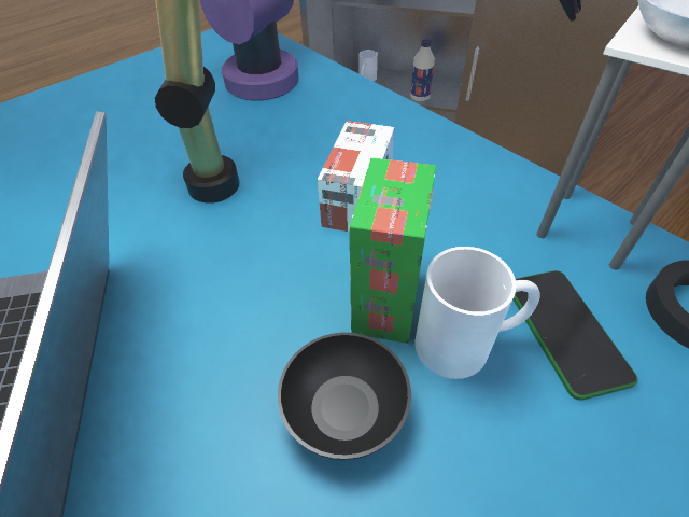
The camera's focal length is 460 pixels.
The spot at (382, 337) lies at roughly 19.0 inches from the camera.
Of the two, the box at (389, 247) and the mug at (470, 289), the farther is the mug.
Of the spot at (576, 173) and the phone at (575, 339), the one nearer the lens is the phone at (575, 339).
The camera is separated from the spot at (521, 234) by 22.8 inches.
